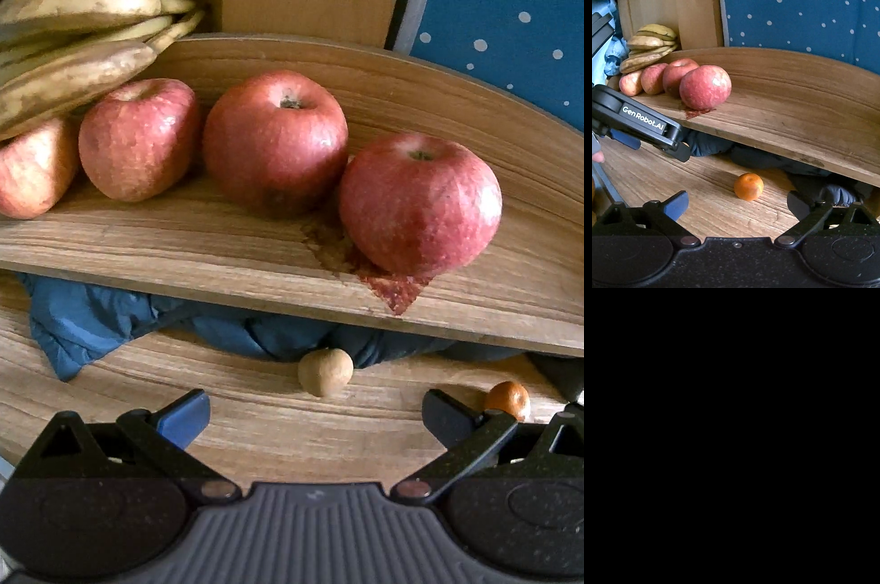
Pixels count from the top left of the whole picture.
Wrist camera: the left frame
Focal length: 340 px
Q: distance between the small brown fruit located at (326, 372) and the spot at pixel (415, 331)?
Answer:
roughly 52 mm
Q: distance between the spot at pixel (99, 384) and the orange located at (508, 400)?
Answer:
roughly 252 mm
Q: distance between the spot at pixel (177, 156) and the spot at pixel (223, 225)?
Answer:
roughly 41 mm
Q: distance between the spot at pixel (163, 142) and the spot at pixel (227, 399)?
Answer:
roughly 138 mm
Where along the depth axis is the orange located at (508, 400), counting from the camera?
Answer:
roughly 162 mm
